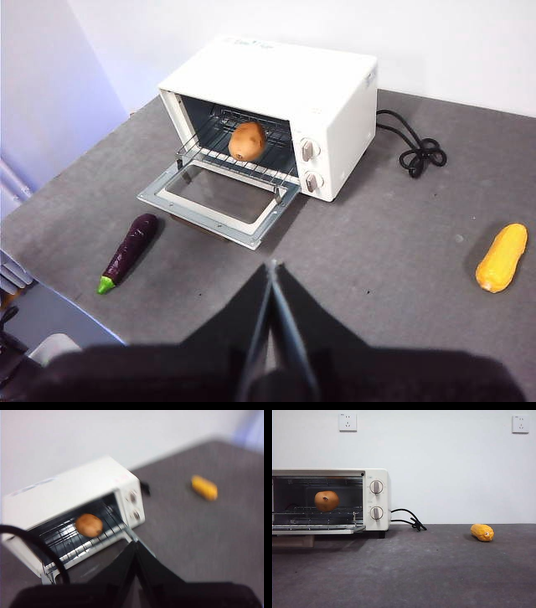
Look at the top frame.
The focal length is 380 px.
Prompt: Let me know the depth of the potato at column 246, row 140. No need to be exact. Use a full sentence.
Response: The potato at column 246, row 140 lies at roughly 68 cm from the camera.

Prompt: Report the point-to-point distance between the oven at column 285, row 71 and the table at column 377, row 252. No need to be exact. Use a full sentence.
Response: A straight line from the oven at column 285, row 71 to the table at column 377, row 252 would be 36 cm long.

Prompt: depth from camera for the oven at column 285, row 71
No need to be exact. Use a full sentence.
Response: From the look of it, the oven at column 285, row 71 is 68 cm from the camera.

